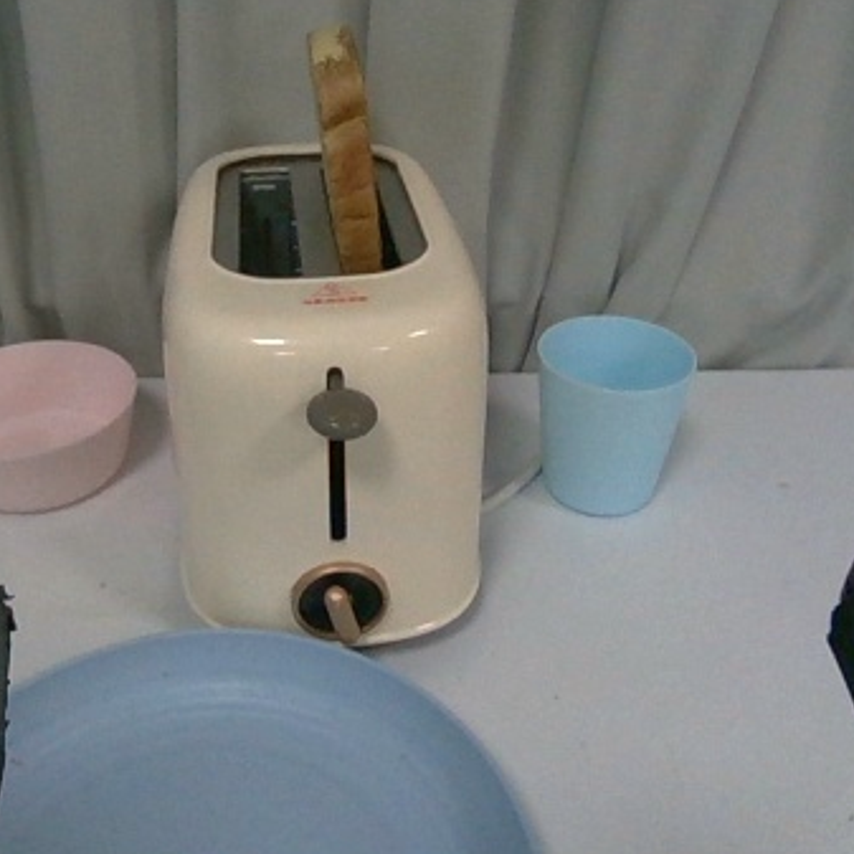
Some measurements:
Query: Right or left: which way to slide the gripper toward the blue plate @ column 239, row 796?
Result: Left.
Query: Which vertical adjustment, up or down in the camera picture, aims the jaws straight at the blue plate?
Result: Down.
Query: Compute the distance along the gripper's forward axis from the finger tips to the blue plate.
Result: 6.5 in.
Query: distance gripper fingertips→the cream toaster?
Result: 10.4 in.
